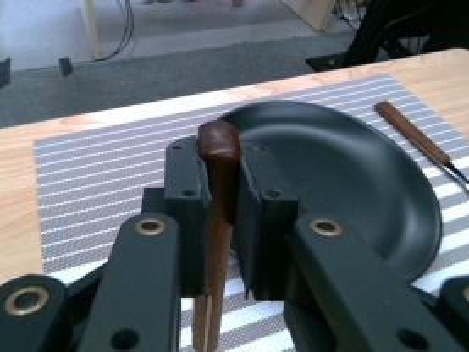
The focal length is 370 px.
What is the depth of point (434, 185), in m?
0.352
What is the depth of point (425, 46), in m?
1.396
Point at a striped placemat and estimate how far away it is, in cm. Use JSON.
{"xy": [99, 163], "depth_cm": 35.8}
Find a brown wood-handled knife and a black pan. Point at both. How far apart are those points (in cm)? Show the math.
Brown wood-handled knife: pixel (219, 143), depth ≈ 9.4 cm
Black pan: pixel (356, 178), depth ≈ 34.5 cm
Gap across the image ≈ 15.7 cm
Depth gap = 34.5 - 9.4 = 25.1 cm
Distance = √(gap across the image² + depth gap²) = √(15.7² + 25.1²) = 29.6 cm
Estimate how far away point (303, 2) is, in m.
2.024
